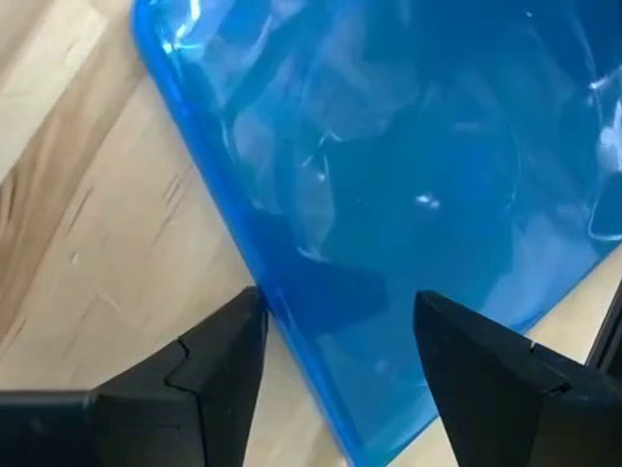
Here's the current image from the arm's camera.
(1) Depth to the point at column 138, row 274, please. Answer in a sentence.
Solution: Seen from the camera, the point at column 138, row 274 lies at a depth of 0.090 meters.
(2) Relative to the camera, is the point at column 528, row 213 nearer than the point at column 148, row 151?
Solution: nope
(3) What's the depth of the point at column 274, row 287 in this frame? Answer in a sentence.
Solution: The point at column 274, row 287 lies at roughly 0.104 meters from the camera.
(4) What's the camera depth reading for the point at column 277, row 274? Answer in a sentence.
Solution: Looking through the camera, the point at column 277, row 274 is about 0.104 meters away.
(5) Is the point at column 310, row 26 more than 0.07 meters from where the picture was taken?
Solution: yep
(6) Report the point-to-point distance between the point at column 138, row 274 and the point at column 337, row 324. Answer in a sentence.
Solution: In the real scene, the point at column 138, row 274 and the point at column 337, row 324 are separated by 0.054 meters, point to point.
(7) What's the camera's distance to the point at column 337, row 324? Answer in a sentence.
Solution: The depth of the point at column 337, row 324 is 0.116 meters.
